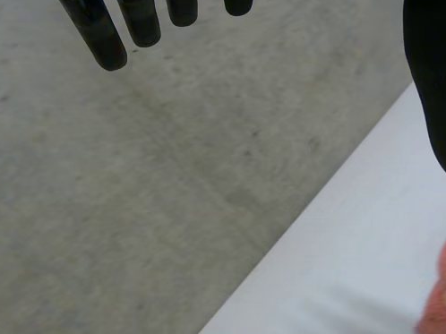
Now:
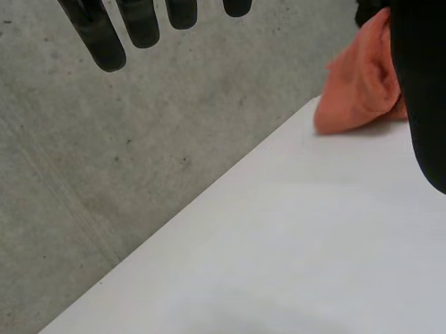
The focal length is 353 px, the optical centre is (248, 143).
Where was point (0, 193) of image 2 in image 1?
[158, 199]
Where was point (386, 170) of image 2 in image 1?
out of view
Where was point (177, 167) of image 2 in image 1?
[306, 151]
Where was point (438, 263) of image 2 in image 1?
out of view
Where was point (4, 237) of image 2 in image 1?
[169, 236]
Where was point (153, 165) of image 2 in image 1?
[282, 152]
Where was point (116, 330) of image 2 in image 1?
[278, 313]
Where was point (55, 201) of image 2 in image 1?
[203, 200]
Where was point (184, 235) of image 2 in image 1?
[326, 216]
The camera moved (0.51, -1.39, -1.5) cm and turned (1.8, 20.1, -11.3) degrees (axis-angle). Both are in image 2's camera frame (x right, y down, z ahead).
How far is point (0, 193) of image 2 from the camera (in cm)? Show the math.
Same point in image 1: (158, 199)
Lens distortion: small
Corrected for the turn = (158, 199) rotated by (-1.8, -20.1, 11.3) degrees = (-7, 186)
Shift in x = -7 - 0 = -7 px, too small to triangulate
Estimated depth ≈ 51.7 cm
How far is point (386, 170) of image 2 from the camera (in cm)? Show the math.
Same point in image 1: out of view, so can't triangulate
Estimated depth ≈ 43.1 cm
